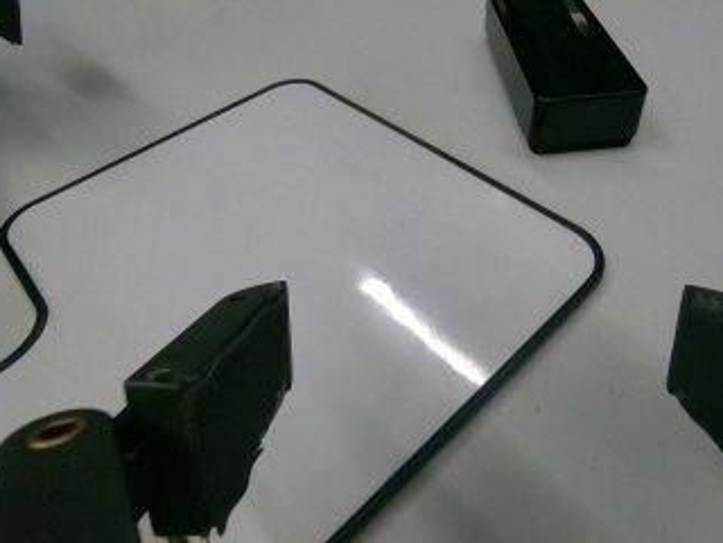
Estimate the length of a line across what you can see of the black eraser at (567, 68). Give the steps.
Real size: about 5.1 cm
Edge pixels: (509, 90), (617, 50)
Apparent size = sqrt((617 - 509)^2 + (90 - 50)^2) = 115 px
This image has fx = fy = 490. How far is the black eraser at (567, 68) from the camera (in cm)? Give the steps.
Distance from the camera = focal length * real size / apparent size = 490 * 5.1 / 115 = 21.7 cm
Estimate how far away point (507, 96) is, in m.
0.254
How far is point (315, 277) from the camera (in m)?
0.180
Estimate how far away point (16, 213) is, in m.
0.215
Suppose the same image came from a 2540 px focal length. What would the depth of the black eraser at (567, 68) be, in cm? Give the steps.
Distance from the camera = focal length * real size / apparent size = 2540 * 5.1 / 115 = 112.6 cm
